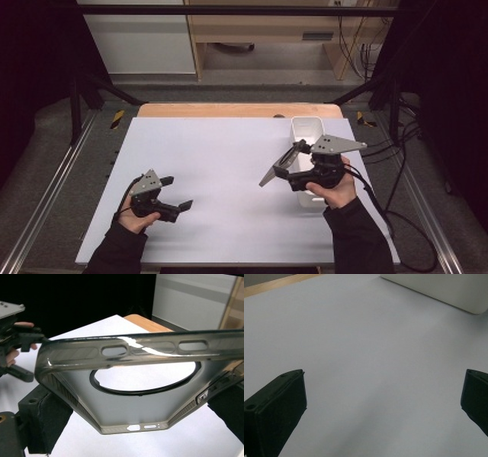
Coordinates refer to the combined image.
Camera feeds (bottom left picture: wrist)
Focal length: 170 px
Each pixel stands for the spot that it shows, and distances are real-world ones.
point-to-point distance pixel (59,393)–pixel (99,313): 137.1 centimeters
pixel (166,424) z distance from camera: 16.0 centimeters
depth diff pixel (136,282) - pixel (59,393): 139.8 centimeters
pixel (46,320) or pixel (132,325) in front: pixel (132,325)
